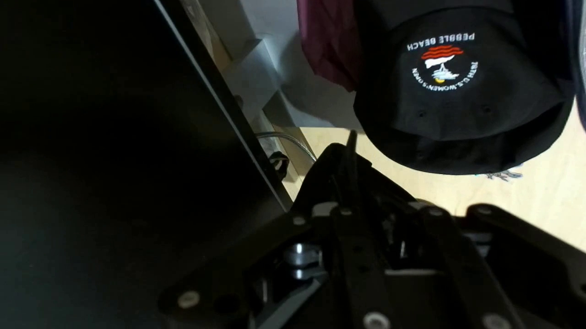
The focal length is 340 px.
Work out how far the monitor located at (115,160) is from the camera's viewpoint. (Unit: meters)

The monitor located at (115,160) sits about 0.211 meters away.

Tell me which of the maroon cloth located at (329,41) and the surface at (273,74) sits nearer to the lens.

Going with the maroon cloth located at (329,41).

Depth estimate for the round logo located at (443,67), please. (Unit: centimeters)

Looks like 29.3 centimeters.

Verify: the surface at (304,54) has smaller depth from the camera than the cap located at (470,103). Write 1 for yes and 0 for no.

0

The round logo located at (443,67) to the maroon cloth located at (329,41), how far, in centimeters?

Just about 14.1 centimeters.

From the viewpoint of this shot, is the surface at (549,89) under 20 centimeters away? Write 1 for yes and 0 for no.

0

